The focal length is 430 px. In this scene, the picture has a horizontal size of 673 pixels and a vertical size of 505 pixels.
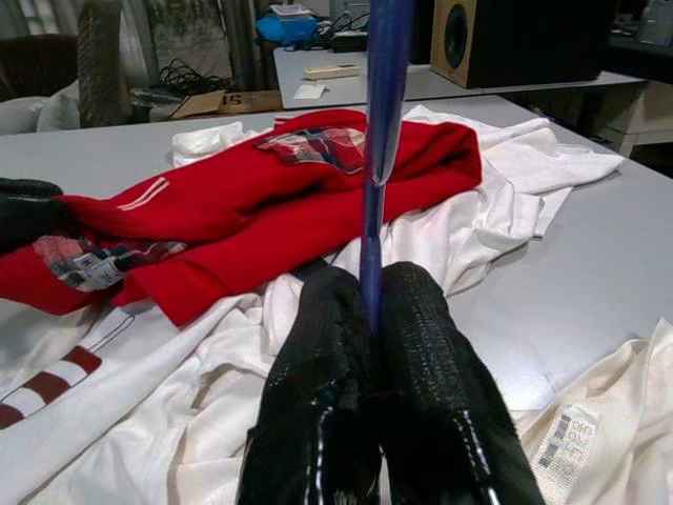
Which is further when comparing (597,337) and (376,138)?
(597,337)

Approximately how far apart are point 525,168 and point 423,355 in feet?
1.47

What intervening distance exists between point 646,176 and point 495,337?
326 millimetres

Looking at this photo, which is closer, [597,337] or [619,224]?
[597,337]

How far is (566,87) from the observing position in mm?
813

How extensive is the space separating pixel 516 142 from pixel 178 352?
45.1 cm

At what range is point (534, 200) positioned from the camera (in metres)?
0.37

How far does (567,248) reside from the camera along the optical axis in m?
0.35

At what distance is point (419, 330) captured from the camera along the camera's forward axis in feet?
0.22

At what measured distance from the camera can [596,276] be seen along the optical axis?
318 mm

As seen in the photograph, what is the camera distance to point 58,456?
0.19 m

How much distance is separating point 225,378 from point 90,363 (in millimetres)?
82

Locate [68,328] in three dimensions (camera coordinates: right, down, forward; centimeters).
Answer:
(-16.7, 5.1, 27.4)

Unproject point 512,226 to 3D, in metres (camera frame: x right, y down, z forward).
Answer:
(0.145, -0.018, 0.349)

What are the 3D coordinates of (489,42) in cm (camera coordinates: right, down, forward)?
(27.8, -36.7, 76.5)

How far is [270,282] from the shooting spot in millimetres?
261

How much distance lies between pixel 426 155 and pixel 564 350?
183mm

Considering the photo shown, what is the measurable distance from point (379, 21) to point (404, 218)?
0.27 meters

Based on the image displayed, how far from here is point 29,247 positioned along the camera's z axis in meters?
0.24

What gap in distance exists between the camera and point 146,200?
305 mm

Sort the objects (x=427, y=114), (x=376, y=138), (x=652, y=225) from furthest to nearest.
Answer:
(x=427, y=114) > (x=652, y=225) > (x=376, y=138)

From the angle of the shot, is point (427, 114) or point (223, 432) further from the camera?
point (427, 114)

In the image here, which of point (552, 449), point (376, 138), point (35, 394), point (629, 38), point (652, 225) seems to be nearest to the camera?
point (376, 138)
